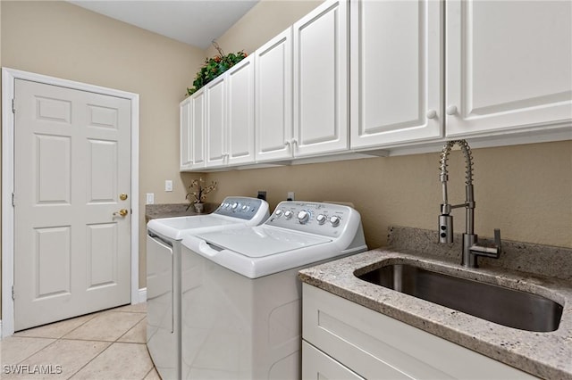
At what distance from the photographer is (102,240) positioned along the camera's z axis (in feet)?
8.29

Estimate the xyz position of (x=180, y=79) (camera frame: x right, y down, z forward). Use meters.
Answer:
(-1.15, -1.20, 2.98)

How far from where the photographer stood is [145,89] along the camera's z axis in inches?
109

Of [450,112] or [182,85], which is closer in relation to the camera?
[450,112]

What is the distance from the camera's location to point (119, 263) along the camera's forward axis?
8.61ft

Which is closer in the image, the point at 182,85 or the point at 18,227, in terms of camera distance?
the point at 18,227

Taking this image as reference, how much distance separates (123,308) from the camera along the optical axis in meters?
2.61

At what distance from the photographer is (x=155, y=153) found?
2.83 m

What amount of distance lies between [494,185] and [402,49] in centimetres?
64

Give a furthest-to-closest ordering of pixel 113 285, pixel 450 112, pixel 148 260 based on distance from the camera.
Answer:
pixel 113 285 > pixel 148 260 > pixel 450 112

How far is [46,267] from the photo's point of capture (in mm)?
2271

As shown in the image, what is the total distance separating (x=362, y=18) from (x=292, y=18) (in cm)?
97

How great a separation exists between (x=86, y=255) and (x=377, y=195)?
2547 millimetres

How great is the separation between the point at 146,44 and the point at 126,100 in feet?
2.05

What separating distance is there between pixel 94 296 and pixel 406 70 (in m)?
3.00

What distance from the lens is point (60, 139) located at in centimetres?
231

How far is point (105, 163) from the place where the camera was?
254 centimetres

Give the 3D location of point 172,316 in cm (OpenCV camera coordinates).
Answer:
(-59, 66, 143)

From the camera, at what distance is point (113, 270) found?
8.52 feet

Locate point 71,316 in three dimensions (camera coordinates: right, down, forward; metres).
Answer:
(-1.87, 1.10, 2.38)

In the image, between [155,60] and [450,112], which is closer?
[450,112]

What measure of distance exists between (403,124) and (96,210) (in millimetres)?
2652

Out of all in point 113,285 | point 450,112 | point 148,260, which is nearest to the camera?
point 450,112
